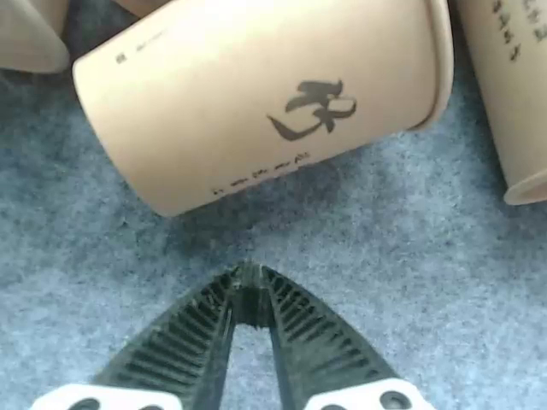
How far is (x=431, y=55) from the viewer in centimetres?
8.9

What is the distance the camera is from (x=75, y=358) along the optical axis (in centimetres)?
13.8

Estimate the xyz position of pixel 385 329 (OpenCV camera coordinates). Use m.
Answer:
(0.044, 0.048, 0.147)

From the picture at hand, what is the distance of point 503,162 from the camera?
14.3cm

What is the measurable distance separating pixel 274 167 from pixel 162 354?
53mm

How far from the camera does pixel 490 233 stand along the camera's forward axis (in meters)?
0.154

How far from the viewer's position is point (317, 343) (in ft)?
0.301

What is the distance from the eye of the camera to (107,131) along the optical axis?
0.093 metres

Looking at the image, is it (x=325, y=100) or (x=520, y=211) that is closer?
(x=325, y=100)

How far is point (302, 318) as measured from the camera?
102 millimetres

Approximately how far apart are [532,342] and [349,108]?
0.128 meters

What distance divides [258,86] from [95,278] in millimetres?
98

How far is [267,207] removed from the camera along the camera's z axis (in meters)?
0.151

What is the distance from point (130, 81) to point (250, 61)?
2.9cm

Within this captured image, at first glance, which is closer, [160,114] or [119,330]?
[160,114]

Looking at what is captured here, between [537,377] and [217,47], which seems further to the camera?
[537,377]

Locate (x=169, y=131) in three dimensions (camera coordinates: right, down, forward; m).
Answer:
(-0.024, -0.017, 0.092)

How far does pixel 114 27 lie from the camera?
0.517 ft

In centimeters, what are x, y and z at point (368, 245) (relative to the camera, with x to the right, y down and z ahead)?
(3.8, 1.7, 15.1)

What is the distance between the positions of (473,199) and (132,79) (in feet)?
0.440

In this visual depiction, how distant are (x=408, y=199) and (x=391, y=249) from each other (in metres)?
0.022
